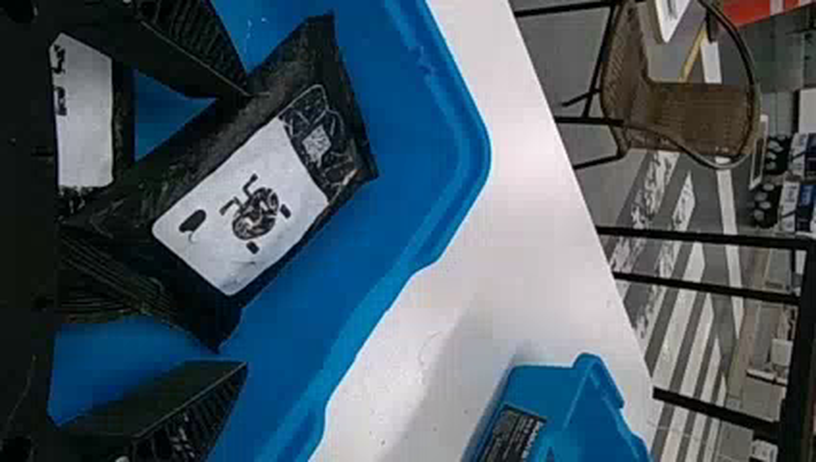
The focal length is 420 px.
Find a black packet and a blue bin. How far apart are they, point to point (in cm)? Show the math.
Black packet: pixel (210, 214), depth ≈ 15.9 cm
Blue bin: pixel (312, 316), depth ≈ 19.1 cm
Difference in the image plane ≈ 5.6 cm
Depth difference = 19.1 - 15.9 = 3.2 cm
Straight-line distance = √(difference in the image plane² + depth difference²) = √(5.6² + 3.2²) = 6.4 cm
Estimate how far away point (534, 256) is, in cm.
41.8
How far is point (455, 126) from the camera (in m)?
0.216
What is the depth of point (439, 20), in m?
0.307
